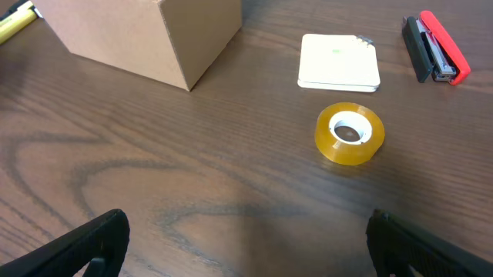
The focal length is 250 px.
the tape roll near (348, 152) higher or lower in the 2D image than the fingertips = Higher
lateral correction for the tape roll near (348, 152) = Right
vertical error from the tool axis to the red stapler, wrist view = 1.6 inches up
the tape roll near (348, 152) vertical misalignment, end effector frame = 1.0 inches down
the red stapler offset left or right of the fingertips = 7.7 inches to the right
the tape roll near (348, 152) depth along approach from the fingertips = 4.3 inches
